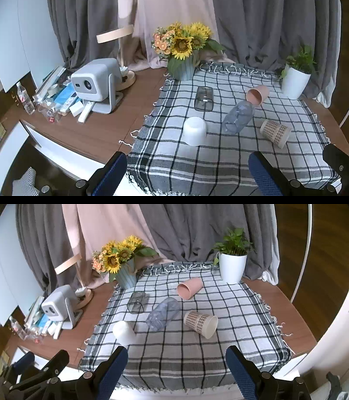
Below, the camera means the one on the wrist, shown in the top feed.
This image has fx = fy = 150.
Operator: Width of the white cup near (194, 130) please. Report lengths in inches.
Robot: Approximately 2.5 in.
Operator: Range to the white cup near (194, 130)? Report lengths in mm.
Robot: Approximately 386 mm.
